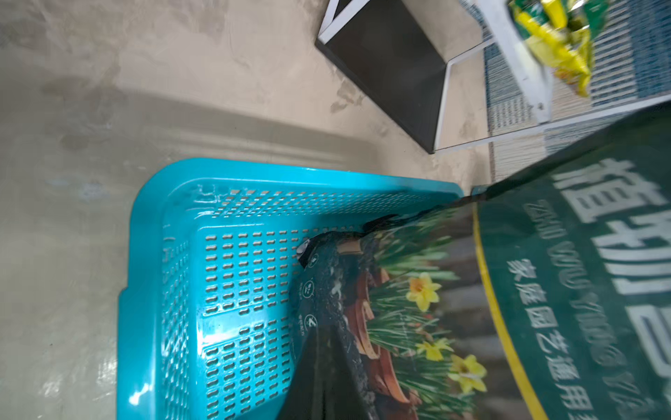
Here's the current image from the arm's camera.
> which one closer to camera, the spot at (406, 22) or the spot at (102, 229)?
The spot at (102, 229) is nearer the lens.
> Is distance camera to the spot at (214, 223) smaller than 300 mm?
yes
> Which object lies further away from the lens, the spot at (309, 304) or the spot at (361, 83)?
The spot at (361, 83), by depth.
> Estimate the distance that separates the spot at (102, 229) and the spot at (214, 223).
Just about 79 mm.
